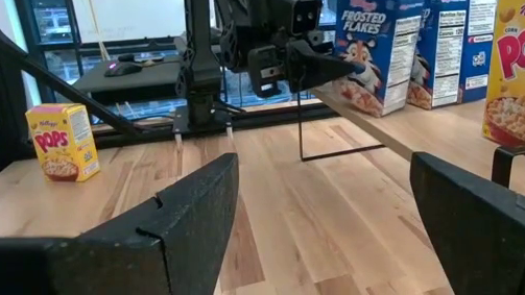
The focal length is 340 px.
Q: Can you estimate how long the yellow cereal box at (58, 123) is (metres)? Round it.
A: about 0.13 m
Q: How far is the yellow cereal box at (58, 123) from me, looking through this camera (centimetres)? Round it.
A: about 52 cm
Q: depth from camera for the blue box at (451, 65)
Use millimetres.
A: about 350 mm
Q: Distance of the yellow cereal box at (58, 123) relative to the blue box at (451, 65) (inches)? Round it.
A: about 22 in
